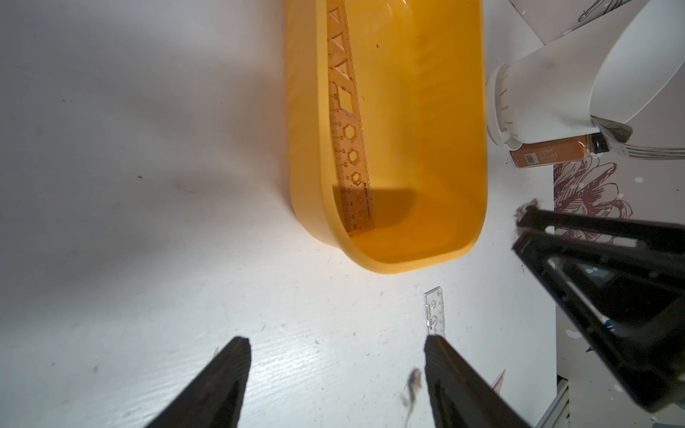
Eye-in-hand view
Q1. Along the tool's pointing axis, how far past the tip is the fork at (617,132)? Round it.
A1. 20 centimetres

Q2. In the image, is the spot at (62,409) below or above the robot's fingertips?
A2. below

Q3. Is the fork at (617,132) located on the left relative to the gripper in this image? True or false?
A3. false

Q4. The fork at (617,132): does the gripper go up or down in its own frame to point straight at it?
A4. up

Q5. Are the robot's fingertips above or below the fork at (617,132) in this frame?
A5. below

